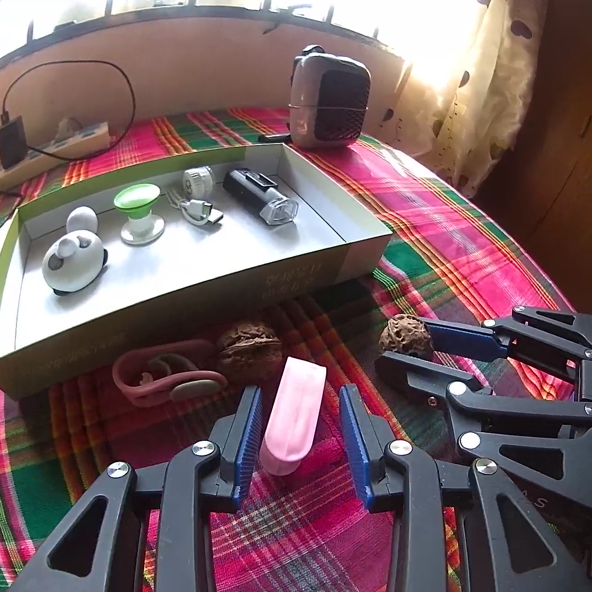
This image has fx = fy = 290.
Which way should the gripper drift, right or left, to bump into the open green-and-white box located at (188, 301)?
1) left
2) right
1
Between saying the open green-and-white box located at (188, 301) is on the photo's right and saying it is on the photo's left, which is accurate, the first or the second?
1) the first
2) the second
2
